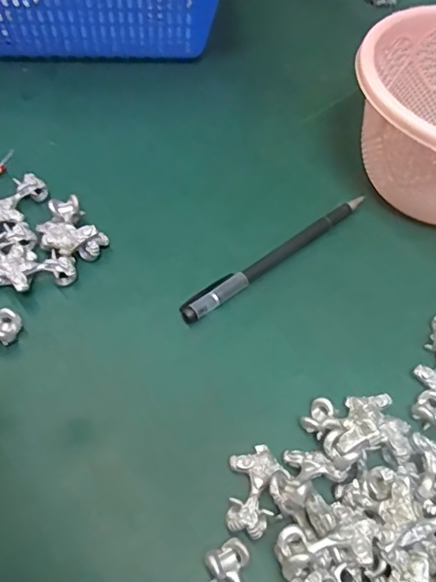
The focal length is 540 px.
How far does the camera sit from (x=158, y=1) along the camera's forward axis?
1.293ft

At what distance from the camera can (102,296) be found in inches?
12.62

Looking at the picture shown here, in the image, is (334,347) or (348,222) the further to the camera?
(348,222)

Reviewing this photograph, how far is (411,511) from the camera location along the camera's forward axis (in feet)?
0.710

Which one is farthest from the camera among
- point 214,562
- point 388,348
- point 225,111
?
point 225,111

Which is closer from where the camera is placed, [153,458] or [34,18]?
[153,458]

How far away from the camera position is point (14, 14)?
1.295 feet

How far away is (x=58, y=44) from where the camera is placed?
42.4cm

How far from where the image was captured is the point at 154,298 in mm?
319

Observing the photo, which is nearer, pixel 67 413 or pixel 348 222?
pixel 67 413

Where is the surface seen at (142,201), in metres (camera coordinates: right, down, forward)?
(-0.050, -0.060, 0.368)

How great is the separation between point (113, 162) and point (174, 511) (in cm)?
23.8

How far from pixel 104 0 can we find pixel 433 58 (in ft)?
0.769

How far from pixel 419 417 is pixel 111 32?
348mm

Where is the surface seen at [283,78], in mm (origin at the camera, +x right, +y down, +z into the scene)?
(54, -173, 446)

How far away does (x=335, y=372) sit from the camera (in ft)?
0.975

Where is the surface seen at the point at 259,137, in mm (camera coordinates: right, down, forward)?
(32, -114, 406)

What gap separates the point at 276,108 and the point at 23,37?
0.195 meters

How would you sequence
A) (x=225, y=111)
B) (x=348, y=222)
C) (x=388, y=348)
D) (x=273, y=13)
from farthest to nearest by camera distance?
(x=273, y=13)
(x=225, y=111)
(x=348, y=222)
(x=388, y=348)

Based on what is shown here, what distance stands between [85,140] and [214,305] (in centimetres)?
16.4

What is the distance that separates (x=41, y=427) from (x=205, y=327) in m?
0.101

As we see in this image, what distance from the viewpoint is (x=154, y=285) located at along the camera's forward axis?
1.065ft

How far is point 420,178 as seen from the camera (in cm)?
32.5
